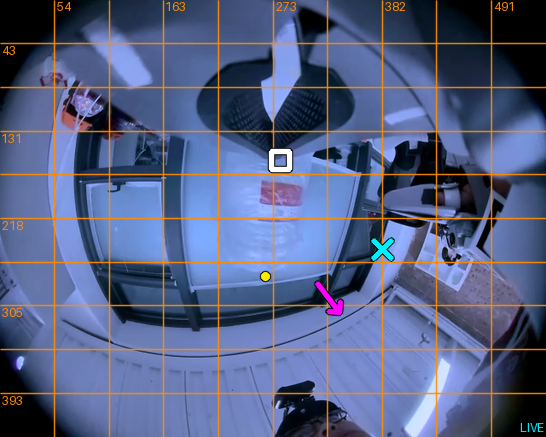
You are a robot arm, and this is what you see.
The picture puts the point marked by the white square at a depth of 0.3 m.
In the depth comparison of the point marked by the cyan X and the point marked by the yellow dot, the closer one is the point marked by the yellow dot.
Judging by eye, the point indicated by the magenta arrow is 1.5 m from the camera.
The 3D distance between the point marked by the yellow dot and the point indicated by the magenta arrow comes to 1.4 m.
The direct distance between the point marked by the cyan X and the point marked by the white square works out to 2.3 m.
